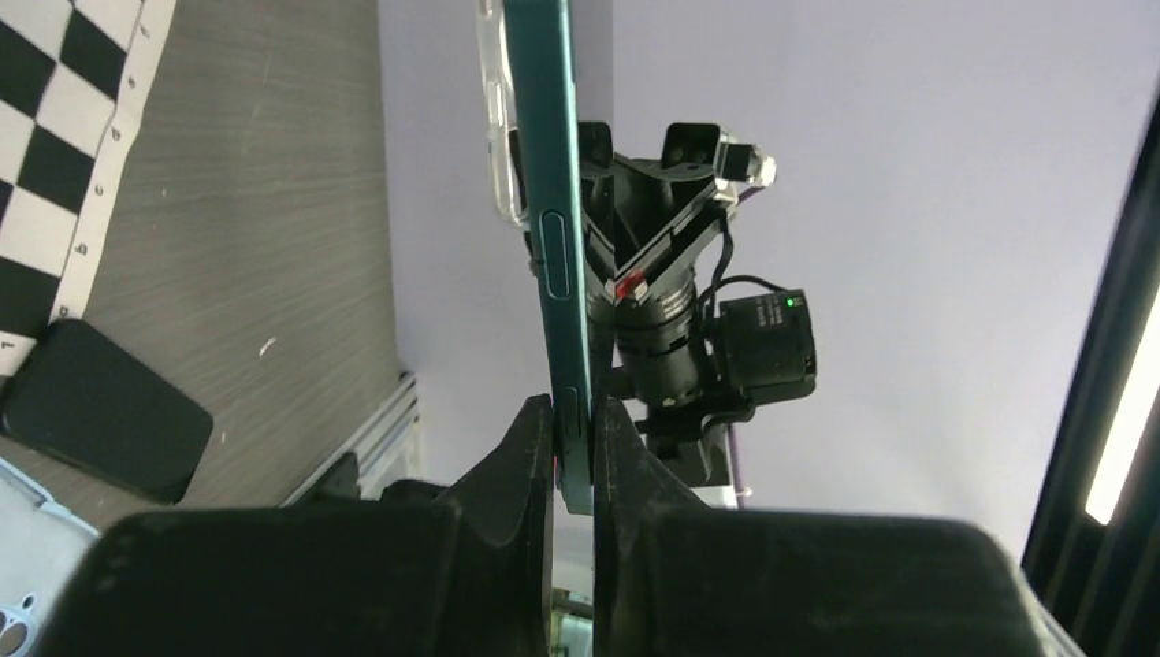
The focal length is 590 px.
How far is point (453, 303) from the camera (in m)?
0.841
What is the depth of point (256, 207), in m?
0.500
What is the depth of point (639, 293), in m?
0.301
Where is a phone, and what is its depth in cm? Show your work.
Location: (90, 407)
Edges: (82, 469), (132, 357)
Size in the image = √((132 - 82)² + (469 - 357)²) = 123 px
Real size ≈ 7.1 cm
Distance from the camera = focal length × real size / size in the image = 590 × 7.1 / 123 = 34.1 cm
